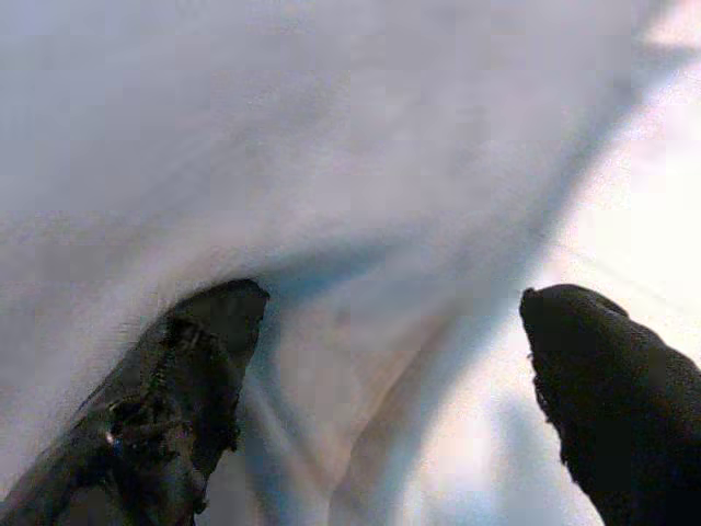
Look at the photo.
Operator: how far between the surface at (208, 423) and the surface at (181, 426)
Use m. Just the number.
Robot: 0.010
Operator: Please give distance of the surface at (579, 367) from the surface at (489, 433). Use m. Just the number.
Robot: 0.121
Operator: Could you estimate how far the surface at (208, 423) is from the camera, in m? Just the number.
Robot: 0.075
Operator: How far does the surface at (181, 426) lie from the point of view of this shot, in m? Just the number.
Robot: 0.066
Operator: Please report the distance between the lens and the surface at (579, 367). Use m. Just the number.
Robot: 0.082
